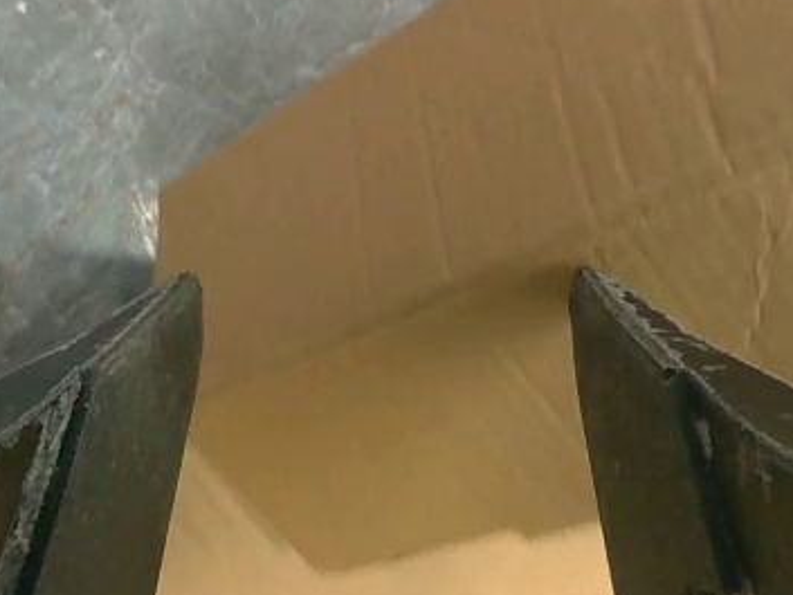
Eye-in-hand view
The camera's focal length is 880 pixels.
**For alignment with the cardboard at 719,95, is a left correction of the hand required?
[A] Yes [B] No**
B

